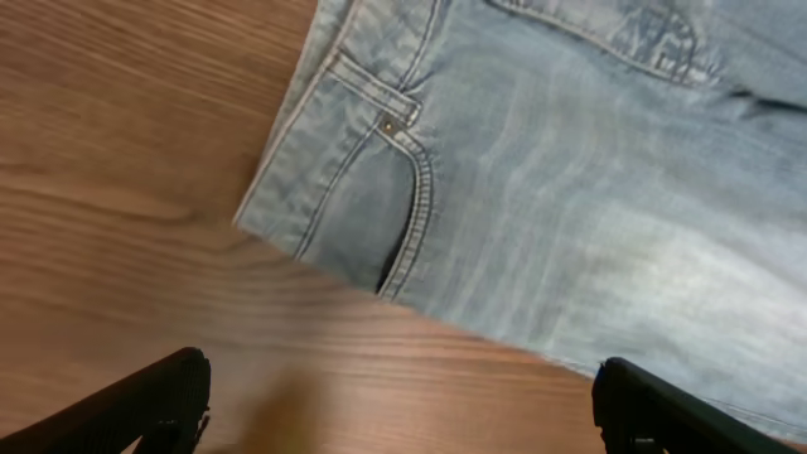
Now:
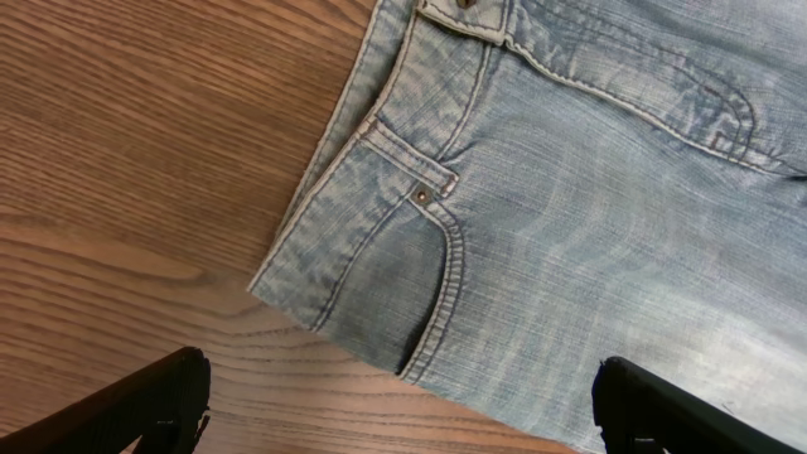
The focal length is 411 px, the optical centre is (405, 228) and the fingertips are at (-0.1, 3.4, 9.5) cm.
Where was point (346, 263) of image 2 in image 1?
[323, 193]
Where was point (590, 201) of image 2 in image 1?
[544, 122]
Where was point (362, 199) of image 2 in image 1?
[333, 131]
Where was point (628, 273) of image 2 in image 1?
[584, 191]
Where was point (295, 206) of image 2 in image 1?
[272, 140]
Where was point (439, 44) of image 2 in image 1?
out of view
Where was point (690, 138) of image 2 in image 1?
[636, 59]
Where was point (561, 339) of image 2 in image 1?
[526, 257]
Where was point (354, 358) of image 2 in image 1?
[340, 285]
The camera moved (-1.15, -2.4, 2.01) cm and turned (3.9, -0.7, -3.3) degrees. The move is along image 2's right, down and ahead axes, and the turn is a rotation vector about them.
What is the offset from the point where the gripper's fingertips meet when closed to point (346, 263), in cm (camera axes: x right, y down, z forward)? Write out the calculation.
In image 1: (323, 193)
Lens distortion: small
With the camera's turn undone = (323, 193) rotated by (-3.9, 0.7, 3.3) degrees = (330, 217)
Parallax in y = 217 - 263 = -46 px
Pixels from centre = 217 - 228 = -11 px
Depth = (focal length × move down - pixels from centre × move ahead) / parallax = (411 × (-2.4) - (-11) × 2.01) / (-46) = (-986.4 - (-22.11)) / (-46) = -964.29 / (-46) = 21.0 cm
Right of the camera = (x - centre x) × depth / focal length = (346 - 405) × 21.0 / 411 = -3.0 cm
Down from the camera = (y - centre y) × depth / focal length = (263 - 228) × 21.0 / 411 = 1.8 cm
From the fingertips = (right, down, depth) - fingertips = (-3.0, 1.8, 21.0) - (-0.1, 3.4, 9.5) = (-2.9, -1.6, 11.5) cm
Between the fingers? no
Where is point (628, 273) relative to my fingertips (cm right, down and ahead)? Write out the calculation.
In image 1: (584, 191)
Lens distortion: small
With the camera's turn undone = (584, 191) rotated by (-3.9, 0.7, 3.3) degrees = (591, 229)
Parallax in y = 229 - 273 = -44 px
Pixels from centre = 229 - 228 = 1 px
Depth = (focal length × move down - pixels from centre × move ahead) / parallax = (411 × (-2.4) - 1 × 2.01) / (-44) = (-986.4 - 2.01) / (-44) = -988.41 / (-44) = 22.5 cm
Right of the camera = (x - centre x) × depth / focal length = (628 - 405) × 22.5 / 411 = 12.2 cm
Down from the camera = (y - centre y) × depth / focal length = (273 - 228) × 22.5 / 411 = 2.5 cm
From the fingertips = (right, down, depth) - fingertips = (12.2, 2.5, 22.5) - (-0.1, 3.4, 9.5) = (12.3, -0.9, 13.0) cm
Between the fingers? no
